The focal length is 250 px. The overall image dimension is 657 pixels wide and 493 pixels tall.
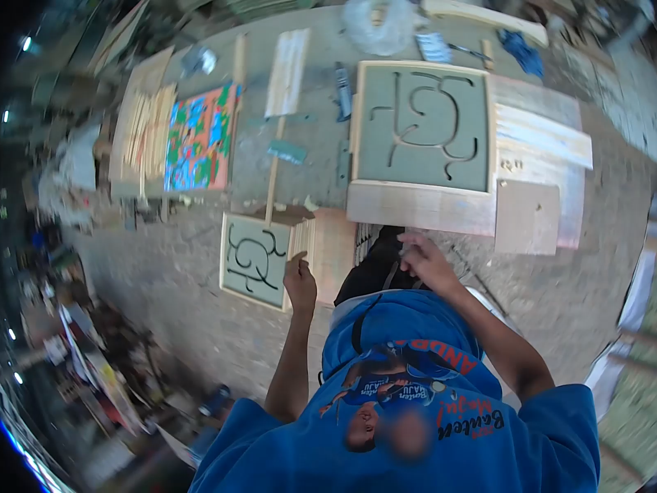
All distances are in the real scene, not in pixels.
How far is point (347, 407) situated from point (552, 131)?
2.174 feet

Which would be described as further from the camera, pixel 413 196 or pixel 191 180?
pixel 191 180

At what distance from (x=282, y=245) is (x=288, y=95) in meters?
0.457

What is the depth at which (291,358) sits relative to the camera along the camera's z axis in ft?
1.443

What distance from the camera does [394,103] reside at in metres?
0.471

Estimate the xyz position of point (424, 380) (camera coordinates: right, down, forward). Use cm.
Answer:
(9.8, 14.1, 22.5)

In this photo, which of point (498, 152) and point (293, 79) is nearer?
point (498, 152)

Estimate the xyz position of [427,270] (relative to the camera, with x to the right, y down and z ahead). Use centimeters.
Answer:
(15.8, 4.0, 38.3)

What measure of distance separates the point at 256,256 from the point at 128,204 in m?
1.121

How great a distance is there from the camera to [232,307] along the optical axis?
5.373 ft

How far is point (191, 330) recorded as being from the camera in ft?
6.046

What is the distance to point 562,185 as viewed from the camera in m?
0.381

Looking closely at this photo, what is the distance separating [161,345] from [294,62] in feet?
8.400

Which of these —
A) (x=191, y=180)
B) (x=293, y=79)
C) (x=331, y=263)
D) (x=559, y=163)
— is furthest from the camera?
(x=331, y=263)

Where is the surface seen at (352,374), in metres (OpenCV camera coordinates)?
(0.026, 0.156, 0.277)

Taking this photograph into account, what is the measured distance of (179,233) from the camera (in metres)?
1.666

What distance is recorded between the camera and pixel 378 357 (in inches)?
11.37

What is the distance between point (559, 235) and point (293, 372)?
2.155ft

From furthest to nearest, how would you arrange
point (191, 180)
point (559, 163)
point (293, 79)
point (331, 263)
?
1. point (331, 263)
2. point (191, 180)
3. point (293, 79)
4. point (559, 163)

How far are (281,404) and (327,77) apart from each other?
701mm

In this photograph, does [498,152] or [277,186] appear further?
[277,186]

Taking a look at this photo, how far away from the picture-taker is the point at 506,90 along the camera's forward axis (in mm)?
377

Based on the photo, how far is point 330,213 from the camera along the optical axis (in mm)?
941
